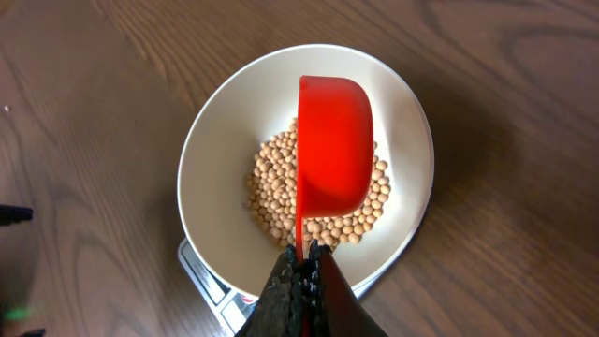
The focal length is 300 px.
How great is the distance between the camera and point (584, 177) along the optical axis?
221 millimetres

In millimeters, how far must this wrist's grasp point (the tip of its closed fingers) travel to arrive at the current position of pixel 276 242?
145

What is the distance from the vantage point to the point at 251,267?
20.5 cm

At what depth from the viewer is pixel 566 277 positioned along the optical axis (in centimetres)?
20.8

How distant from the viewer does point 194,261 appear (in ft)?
0.955

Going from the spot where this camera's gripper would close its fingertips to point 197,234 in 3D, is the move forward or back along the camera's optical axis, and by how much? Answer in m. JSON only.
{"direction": "forward", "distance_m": 0.109}

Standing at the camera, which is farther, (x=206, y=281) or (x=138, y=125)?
(x=138, y=125)

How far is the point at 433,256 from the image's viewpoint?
0.239m

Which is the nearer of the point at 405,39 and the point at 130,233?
the point at 405,39

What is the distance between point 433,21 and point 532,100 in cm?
11.7

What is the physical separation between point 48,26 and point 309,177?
0.687 metres

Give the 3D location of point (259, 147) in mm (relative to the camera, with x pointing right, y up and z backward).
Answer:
(-32, 17, -267)

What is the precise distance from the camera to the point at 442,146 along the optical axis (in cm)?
26.0

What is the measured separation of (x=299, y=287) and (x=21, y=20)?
31.67 inches

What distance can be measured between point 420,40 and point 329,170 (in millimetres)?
256

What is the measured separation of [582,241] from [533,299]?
0.053 m

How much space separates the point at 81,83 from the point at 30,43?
20.4 cm

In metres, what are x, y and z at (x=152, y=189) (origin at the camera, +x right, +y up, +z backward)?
(-0.170, -0.027, -0.355)

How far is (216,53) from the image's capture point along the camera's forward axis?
38.3cm

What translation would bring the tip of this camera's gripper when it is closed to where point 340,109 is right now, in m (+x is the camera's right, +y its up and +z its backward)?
(0.015, 0.055, -0.011)

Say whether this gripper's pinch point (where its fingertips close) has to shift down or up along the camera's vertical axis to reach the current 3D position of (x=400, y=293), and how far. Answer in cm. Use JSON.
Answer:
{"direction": "down", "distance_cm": 6.5}

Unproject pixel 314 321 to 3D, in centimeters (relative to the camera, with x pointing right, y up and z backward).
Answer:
(0.4, -3.2, -6.2)

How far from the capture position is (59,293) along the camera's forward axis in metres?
0.359

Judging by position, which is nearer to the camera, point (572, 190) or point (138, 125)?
point (572, 190)

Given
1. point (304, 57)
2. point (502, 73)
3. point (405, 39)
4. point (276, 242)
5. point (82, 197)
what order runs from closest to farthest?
1. point (304, 57)
2. point (276, 242)
3. point (502, 73)
4. point (405, 39)
5. point (82, 197)

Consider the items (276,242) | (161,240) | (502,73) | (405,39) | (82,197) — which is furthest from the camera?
(82,197)

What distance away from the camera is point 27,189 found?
0.435 m
